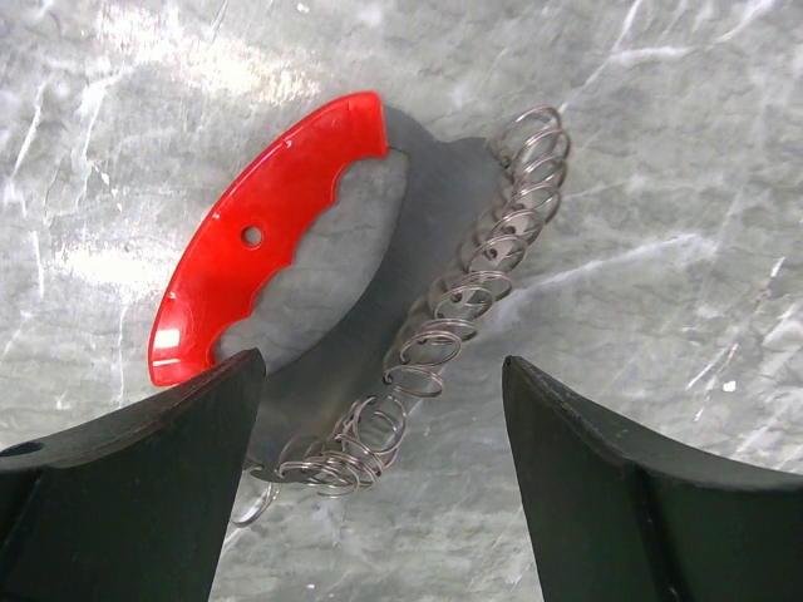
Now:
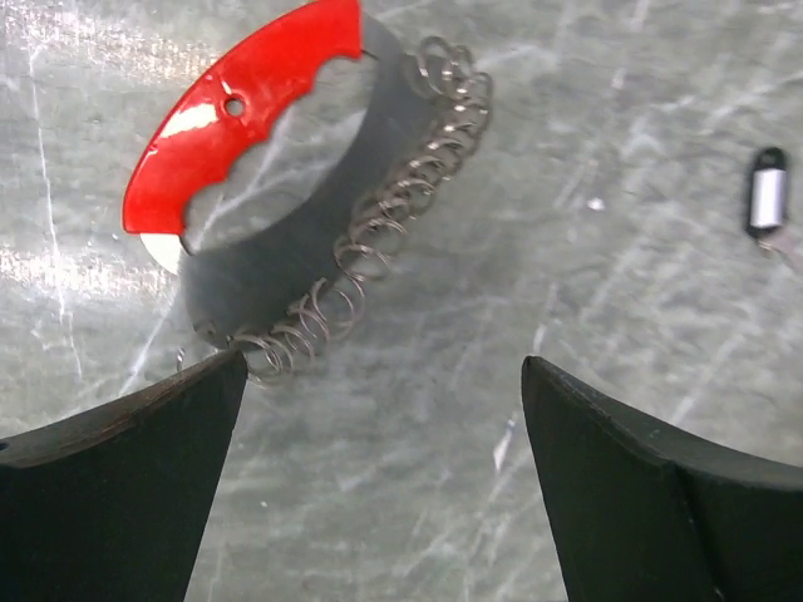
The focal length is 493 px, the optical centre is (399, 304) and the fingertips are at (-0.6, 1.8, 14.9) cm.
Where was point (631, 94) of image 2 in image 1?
[785, 282]
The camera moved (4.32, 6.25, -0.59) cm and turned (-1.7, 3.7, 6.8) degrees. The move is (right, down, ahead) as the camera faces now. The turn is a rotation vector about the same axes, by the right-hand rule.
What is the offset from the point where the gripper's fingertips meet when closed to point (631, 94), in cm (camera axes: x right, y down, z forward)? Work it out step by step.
Match in image 1: (785, 282)
Lens distortion: small
With the camera's turn undone = (785, 282) rotated by (1.7, -3.7, -6.8) degrees = (731, 227)
Disparity in y = 227 - 94 = 133 px
Pixels from centre = 227 - 304 = -77 px
Depth = (focal length * move down - pixels from centre * move ahead) / disparity = (493 * 6.25 - (-77) * (-0.59)) / 133 = (3081.25 - 45.43) / 133 = 3035.82 / 133 = 22.8 cm
Right of the camera: about 10.9 cm
Down from the camera: about -9.8 cm
Offset = (right, down, depth) - fingertips = (10.9, -9.8, 22.8) - (-0.6, 1.8, 14.9) = (11.5, -11.6, 7.9) cm
Would closing now pinch that exact spot? no
